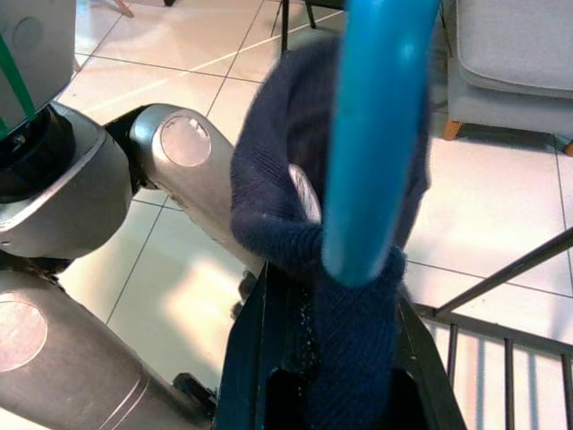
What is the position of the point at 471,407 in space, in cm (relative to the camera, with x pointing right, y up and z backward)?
(37.7, -39.9, -73.3)

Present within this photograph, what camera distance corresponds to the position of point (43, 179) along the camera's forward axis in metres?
0.25

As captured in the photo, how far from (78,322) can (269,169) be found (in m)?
0.29

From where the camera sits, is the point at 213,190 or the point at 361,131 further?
the point at 213,190

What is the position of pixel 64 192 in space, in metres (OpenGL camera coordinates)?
(-0.160, 0.014, -0.261)

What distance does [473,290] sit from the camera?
0.53m

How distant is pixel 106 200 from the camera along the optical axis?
11.72 inches

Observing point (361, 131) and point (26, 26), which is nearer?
point (361, 131)

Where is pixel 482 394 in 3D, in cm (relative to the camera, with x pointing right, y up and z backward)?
(40.5, -37.9, -74.3)

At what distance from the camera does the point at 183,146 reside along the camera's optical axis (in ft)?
1.12

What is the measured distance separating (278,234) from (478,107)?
3.433ft

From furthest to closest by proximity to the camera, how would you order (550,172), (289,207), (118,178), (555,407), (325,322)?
(550,172), (555,407), (118,178), (289,207), (325,322)

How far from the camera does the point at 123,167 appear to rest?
0.31 metres

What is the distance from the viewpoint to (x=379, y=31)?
0.06 m

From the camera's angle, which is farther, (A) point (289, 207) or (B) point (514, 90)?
(B) point (514, 90)

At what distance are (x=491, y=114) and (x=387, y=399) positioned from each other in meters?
1.08

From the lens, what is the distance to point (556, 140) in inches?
41.97

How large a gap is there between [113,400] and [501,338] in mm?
714

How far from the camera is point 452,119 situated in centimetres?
100.0

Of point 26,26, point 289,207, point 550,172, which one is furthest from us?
point 550,172

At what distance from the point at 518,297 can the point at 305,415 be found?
3.191 feet

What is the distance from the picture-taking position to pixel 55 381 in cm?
28.5

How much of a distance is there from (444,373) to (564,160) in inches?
48.42
